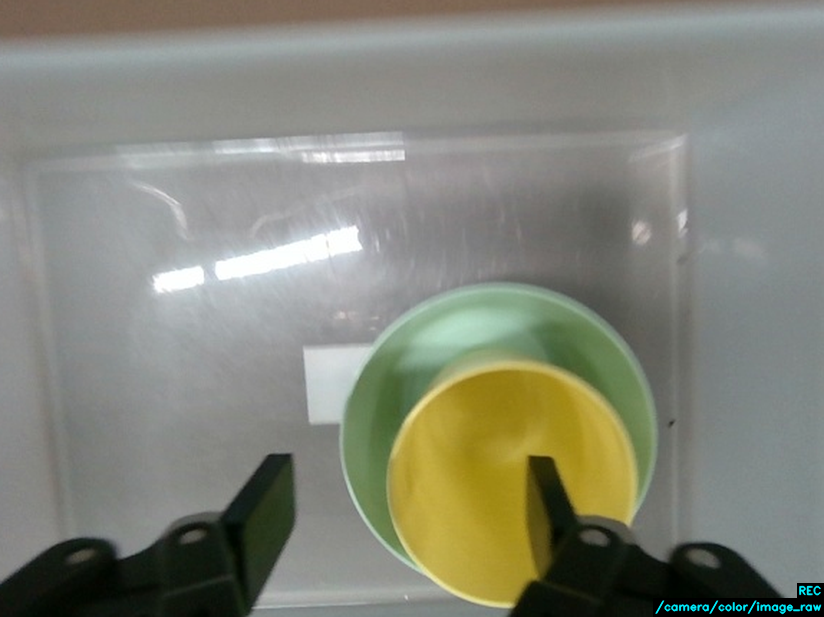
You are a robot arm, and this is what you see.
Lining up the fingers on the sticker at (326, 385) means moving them 1.7 inches to the left and 0.4 inches up.
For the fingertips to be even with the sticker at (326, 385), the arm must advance 3.8 inches.
